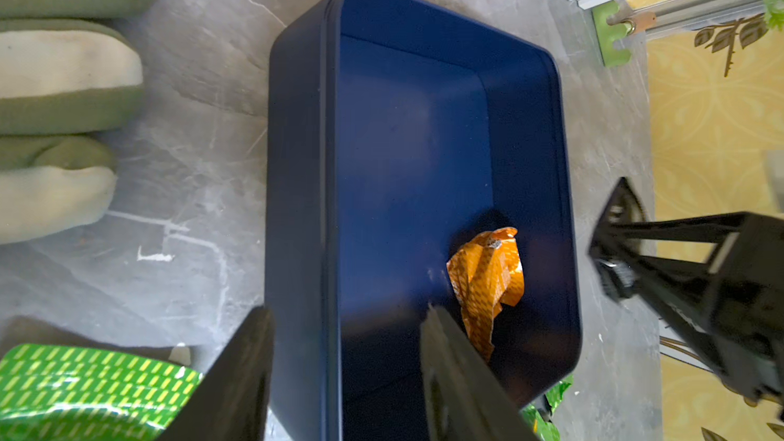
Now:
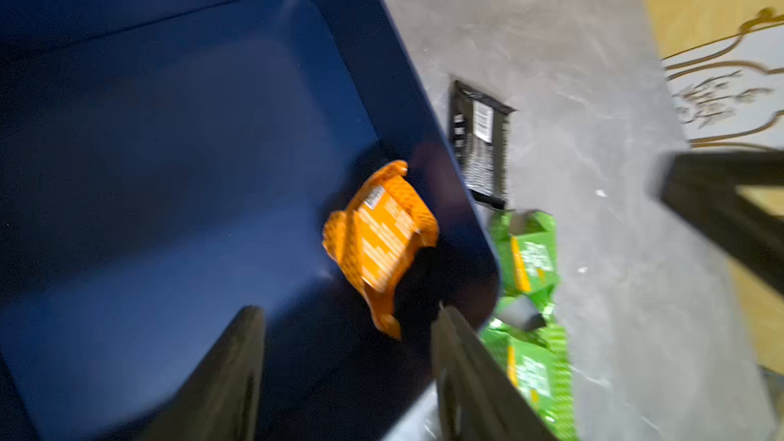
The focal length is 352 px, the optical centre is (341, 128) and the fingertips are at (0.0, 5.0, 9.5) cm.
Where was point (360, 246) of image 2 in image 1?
[487, 275]
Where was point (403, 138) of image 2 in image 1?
[516, 213]
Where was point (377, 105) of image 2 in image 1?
[505, 182]
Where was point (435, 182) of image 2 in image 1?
[535, 257]
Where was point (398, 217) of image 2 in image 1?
[503, 270]
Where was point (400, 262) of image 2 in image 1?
[497, 305]
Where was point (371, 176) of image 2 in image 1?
[487, 230]
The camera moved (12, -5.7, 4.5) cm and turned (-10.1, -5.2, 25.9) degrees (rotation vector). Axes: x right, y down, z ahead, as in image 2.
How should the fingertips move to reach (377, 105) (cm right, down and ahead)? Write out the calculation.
Match in image 1: (505, 182)
Lens distortion: small
Corrected for the turn = (505, 182) rotated by (10.1, 5.2, -25.9) degrees = (540, 34)
Disparity in x = 540 − 377 = 163 px
Pixels from centre = 540 − 341 = 199 px
Depth = (focal length × move right − pixels from centre × move ahead) ÷ disparity = (352 × 12 − 199 × 4.5) ÷ 163 = (4224 − 895.5) ÷ 163 = 3328.5 ÷ 163 = 20.4 cm
Right of the camera = (x − centre x) × depth ÷ focal length = (377 − 341) × 20.4 ÷ 352 = 2.1 cm
Down from the camera = (y − centre y) × depth ÷ focal length = (105 − 128) × 20.4 ÷ 352 = -1.3 cm
From the fingertips = (right, down, depth) − fingertips = (2.1, -1.3, 20.4) − (0.0, 5.0, 9.5) = (2.1, -6.3, 10.9) cm
If I closed now, would that point be between the fingertips? no
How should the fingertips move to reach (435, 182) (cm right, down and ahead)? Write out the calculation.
Match in image 1: (535, 257)
Lens distortion: small
Corrected for the turn = (535, 257) rotated by (10.1, 5.2, -25.9) degrees = (597, 92)
Disparity in x = 597 − 435 = 162 px
Pixels from centre = 597 − 341 = 256 px
Depth = (focal length × move right − pixels from centre × move ahead) ÷ disparity = (352 × 12 − 256 × 4.5) ÷ 162 = (4224 − 1152) ÷ 162 = 3072 ÷ 162 = 19.0 cm
Right of the camera = (x − centre x) × depth ÷ focal length = (435 − 341) × 19.0 ÷ 352 = 5.1 cm
Down from the camera = (y − centre y) × depth ÷ focal length = (182 − 128) × 19.0 ÷ 352 = 2.9 cm
From the fingertips = (right, down, depth) − fingertips = (5.1, 2.9, 19.0) − (0.0, 5.0, 9.5) = (5.1, -2.1, 9.5) cm
If I closed now, would that point be between the fingertips? no
